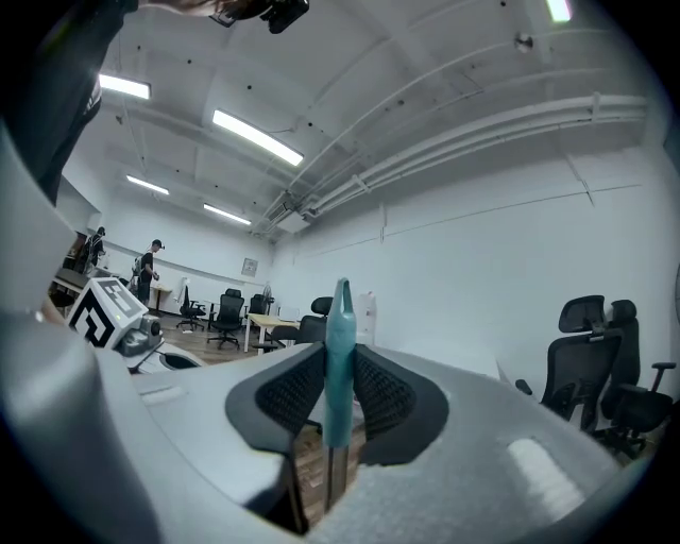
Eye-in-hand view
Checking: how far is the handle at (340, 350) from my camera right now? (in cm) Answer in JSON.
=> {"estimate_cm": 9.7}
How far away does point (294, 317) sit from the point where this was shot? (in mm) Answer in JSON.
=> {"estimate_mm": 2615}
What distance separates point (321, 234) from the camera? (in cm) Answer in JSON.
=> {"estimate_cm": 320.2}
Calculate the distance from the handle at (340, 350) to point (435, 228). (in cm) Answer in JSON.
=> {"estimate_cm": 183.4}
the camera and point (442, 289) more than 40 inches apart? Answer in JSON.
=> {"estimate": true}
